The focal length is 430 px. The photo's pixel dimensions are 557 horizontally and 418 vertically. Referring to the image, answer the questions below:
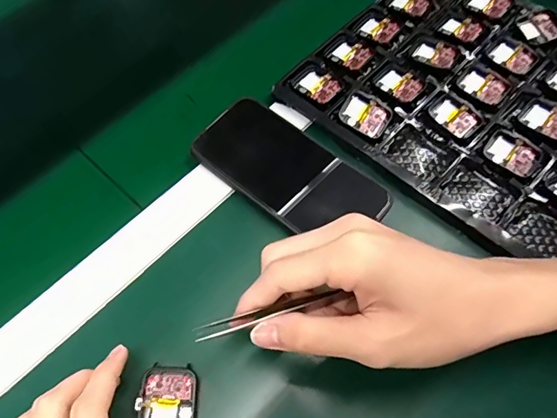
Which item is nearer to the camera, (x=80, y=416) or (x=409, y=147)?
(x=80, y=416)

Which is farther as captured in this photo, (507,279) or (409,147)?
(409,147)

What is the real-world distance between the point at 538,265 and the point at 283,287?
150mm

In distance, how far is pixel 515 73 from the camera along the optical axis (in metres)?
0.420

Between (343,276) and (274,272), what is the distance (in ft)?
0.131

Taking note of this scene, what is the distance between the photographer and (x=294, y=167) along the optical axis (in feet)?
1.205

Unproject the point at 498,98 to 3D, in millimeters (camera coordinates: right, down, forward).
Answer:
(196, -97, 407)

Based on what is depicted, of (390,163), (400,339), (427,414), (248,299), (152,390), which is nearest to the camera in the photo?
(400,339)

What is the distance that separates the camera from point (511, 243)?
332 millimetres

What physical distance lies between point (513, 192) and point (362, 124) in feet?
0.439

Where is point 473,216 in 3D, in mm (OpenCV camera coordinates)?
(150, 7, 345)

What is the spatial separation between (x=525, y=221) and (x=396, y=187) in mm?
100

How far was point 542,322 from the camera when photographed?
230 millimetres

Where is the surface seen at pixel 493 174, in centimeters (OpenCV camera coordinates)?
(17.7, -2.8, 37.2)

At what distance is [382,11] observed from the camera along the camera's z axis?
1.513 feet

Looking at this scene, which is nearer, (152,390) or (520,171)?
(152,390)

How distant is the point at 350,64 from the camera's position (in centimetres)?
42.6

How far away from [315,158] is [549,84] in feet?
0.750

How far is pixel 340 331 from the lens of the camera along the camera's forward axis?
0.227 metres

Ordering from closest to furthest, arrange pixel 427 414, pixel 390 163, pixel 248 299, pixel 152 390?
pixel 248 299 < pixel 152 390 < pixel 427 414 < pixel 390 163

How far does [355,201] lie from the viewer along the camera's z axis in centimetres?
35.3

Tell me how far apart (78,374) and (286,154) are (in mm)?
229

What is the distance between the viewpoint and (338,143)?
38.6cm
